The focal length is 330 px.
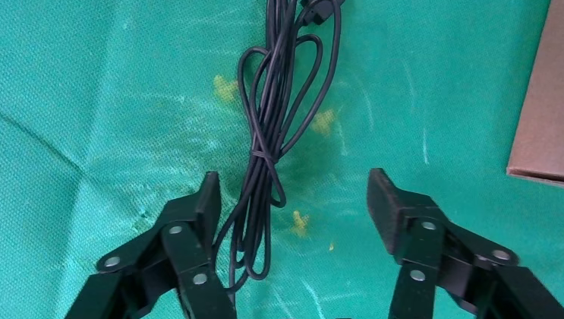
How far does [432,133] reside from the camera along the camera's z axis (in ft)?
0.665

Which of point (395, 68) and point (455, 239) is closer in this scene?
point (455, 239)

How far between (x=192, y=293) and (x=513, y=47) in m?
0.237

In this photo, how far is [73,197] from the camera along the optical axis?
0.148 metres

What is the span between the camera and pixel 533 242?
243mm

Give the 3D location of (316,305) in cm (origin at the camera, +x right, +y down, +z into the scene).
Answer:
(2.1, 8.7, 19.3)

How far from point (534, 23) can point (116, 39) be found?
245 mm

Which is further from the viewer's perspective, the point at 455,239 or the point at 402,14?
the point at 402,14

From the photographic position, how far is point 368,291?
20.3 cm

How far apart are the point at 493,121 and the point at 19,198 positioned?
0.266 meters

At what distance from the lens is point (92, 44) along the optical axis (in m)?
0.142

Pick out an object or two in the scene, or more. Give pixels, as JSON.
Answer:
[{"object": "box", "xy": [556, 100]}]

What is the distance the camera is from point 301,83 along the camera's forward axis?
17.3cm

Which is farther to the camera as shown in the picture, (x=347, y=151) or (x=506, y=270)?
(x=347, y=151)

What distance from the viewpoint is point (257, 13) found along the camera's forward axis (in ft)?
0.531

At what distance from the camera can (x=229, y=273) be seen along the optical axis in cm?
17.2

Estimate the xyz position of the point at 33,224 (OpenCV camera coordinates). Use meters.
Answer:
(-0.112, 0.029, 0.144)

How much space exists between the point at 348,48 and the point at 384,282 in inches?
5.57
